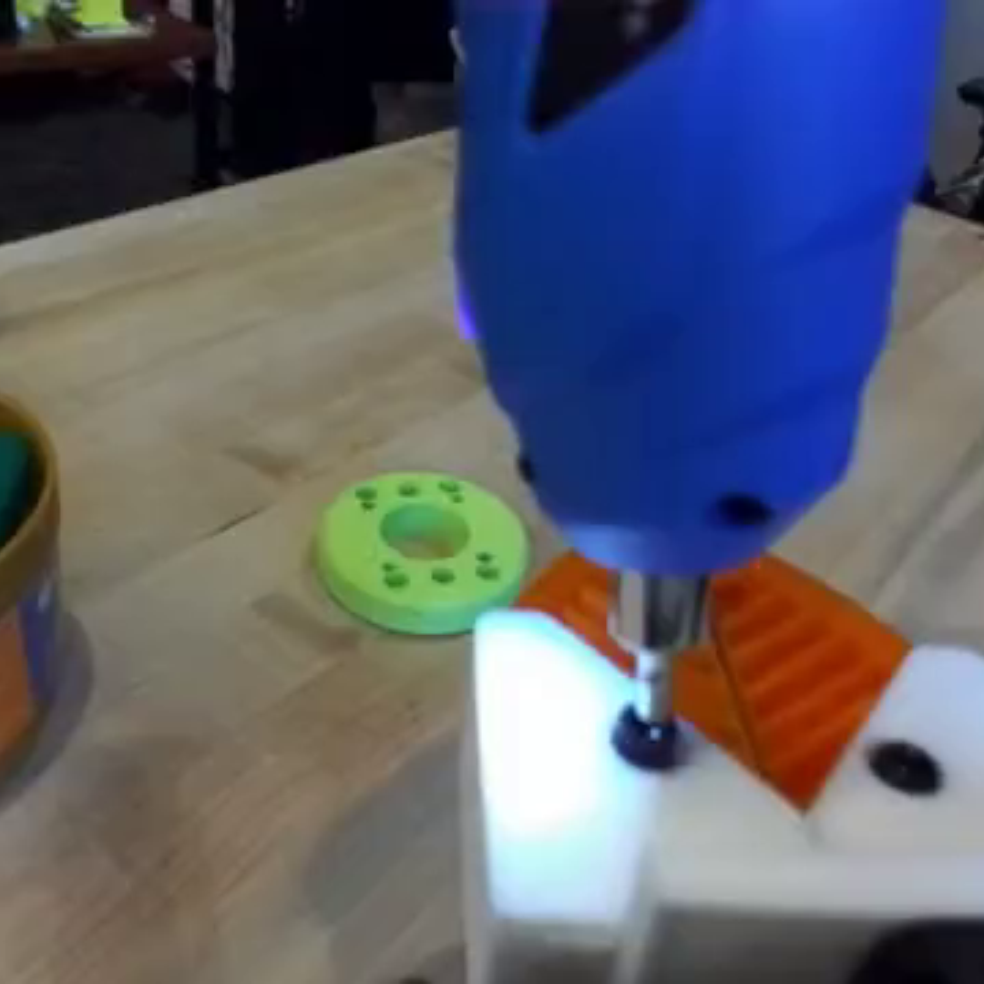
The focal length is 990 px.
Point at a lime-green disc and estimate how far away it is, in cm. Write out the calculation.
Location: (422, 542)
Edges: (315, 553), (528, 553)
Span in the image = 528 - 315 = 213 px
Real span ≈ 8.8 cm
Depth = focal length × real span / span in the image = 990 × 8.8 / 213 = 40.9 cm
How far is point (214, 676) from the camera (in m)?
0.367
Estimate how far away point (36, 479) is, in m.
0.309
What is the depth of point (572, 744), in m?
0.114
